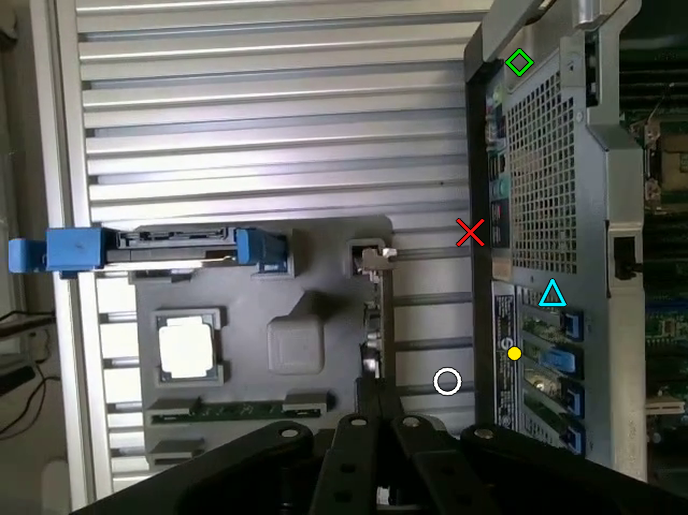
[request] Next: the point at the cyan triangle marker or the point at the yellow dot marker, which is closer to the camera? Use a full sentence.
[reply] Between the point at the cyan triangle marker and the point at the yellow dot marker, the one that comes first in depth is the point at the cyan triangle marker.
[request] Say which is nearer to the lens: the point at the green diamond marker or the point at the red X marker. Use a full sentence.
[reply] Looking at the point at the green diamond marker and the point at the red X marker, what sits nearer the lens is the point at the green diamond marker.
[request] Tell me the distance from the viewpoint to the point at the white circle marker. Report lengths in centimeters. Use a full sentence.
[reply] The z-distance from the camera to the point at the white circle marker is 36.7 cm.
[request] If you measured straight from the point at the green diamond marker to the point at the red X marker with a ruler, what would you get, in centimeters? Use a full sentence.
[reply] The vector from the point at the green diamond marker to the point at the red X marker has a length of 13.1 cm.
